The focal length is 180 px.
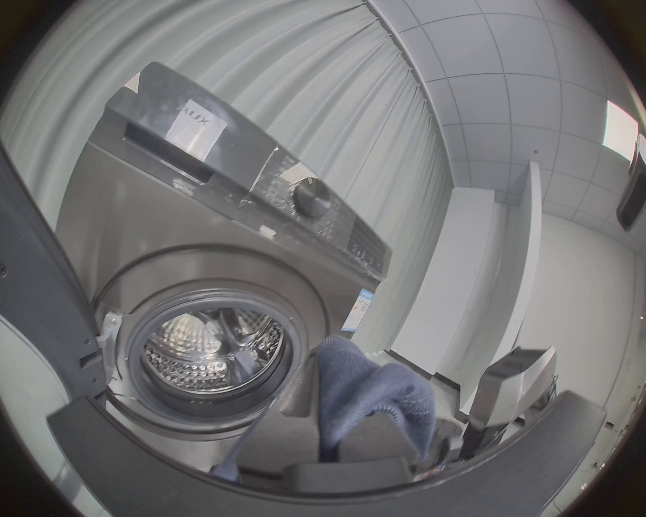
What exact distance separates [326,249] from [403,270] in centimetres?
172.2

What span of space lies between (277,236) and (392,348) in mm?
2653

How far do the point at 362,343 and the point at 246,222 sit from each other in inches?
71.39

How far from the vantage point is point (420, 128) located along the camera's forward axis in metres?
1.364

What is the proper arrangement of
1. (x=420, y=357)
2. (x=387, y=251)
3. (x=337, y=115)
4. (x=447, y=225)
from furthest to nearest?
(x=447, y=225), (x=420, y=357), (x=337, y=115), (x=387, y=251)

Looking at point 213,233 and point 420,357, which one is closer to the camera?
point 213,233

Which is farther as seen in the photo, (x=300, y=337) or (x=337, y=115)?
(x=337, y=115)

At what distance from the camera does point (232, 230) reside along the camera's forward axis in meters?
0.200

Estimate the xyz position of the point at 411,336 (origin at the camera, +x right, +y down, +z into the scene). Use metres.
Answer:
(1.241, 1.098, 2.152)

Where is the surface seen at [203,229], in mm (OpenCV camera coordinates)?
(-140, -33, 180)

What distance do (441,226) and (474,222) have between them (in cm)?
53.9

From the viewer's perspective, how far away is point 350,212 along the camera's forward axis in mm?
320

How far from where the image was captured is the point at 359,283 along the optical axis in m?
0.383

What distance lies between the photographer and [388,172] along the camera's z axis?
1200 millimetres

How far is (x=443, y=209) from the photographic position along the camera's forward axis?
2.266m

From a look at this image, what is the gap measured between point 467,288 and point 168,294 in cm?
279.3

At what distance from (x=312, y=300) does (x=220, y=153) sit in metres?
0.271

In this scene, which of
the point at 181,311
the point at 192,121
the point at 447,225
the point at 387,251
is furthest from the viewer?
the point at 447,225

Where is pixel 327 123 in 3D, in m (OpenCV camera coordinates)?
(0.028, -0.720, 0.790)

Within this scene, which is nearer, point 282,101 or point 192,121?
point 192,121

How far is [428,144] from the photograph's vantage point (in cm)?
153.6

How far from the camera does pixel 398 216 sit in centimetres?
144.2

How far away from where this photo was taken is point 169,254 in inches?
6.53
